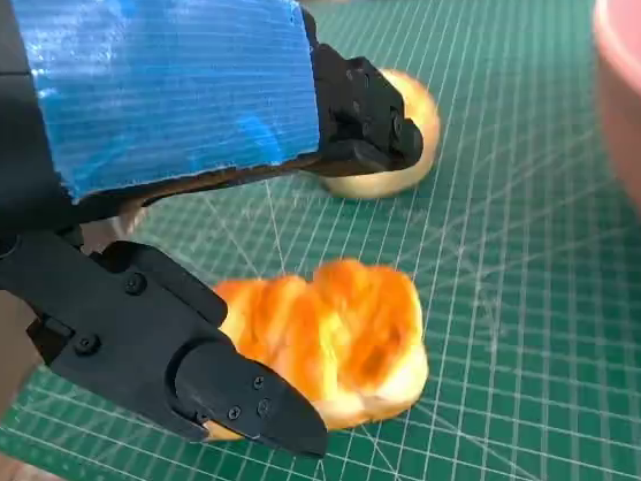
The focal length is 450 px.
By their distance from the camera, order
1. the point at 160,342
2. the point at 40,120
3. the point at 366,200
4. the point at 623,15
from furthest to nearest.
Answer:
the point at 366,200, the point at 623,15, the point at 160,342, the point at 40,120

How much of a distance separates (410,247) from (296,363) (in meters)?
0.10

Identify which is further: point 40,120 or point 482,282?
point 482,282

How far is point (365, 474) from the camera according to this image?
0.17m

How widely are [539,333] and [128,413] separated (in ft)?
0.60

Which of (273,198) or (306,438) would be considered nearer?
(306,438)

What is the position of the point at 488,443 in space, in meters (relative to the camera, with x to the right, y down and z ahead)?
(0.062, 0.075, 0.166)

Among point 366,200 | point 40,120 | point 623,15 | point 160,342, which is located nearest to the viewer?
point 40,120

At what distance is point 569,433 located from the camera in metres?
0.16

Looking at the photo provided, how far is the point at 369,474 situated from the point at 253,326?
0.07 m

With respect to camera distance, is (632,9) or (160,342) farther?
(632,9)

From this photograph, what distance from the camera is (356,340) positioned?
0.16 m

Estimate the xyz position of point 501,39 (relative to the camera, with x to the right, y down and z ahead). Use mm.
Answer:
(135, -150, 334)

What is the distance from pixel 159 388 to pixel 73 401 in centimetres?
16.0

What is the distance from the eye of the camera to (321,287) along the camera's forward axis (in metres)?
0.18

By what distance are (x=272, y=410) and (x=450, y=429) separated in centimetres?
9.6

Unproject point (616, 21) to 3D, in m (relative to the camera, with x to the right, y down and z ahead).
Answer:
(0.108, -0.080, 0.164)

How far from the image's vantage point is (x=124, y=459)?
0.19 meters

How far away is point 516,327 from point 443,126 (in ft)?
0.47

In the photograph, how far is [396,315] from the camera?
0.544 feet

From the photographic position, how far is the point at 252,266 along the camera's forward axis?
243mm

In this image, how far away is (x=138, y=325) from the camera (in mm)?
83

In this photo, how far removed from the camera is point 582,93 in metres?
0.28
